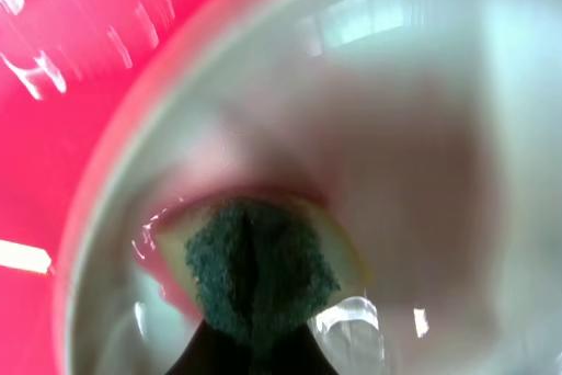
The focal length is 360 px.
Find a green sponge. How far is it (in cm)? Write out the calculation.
Pixel: (267, 285)
Edges: (209, 323), (304, 219)
Apparent span = √((304 − 209)² + (323 − 219)²) = 141 px
True span ≈ 3.2 cm
Distance from the camera = focal length × true span / apparent span = 360 × 3.2 / 141 = 8.2 cm
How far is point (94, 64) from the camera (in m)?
0.071
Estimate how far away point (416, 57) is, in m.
0.085
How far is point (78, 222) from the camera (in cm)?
8.2
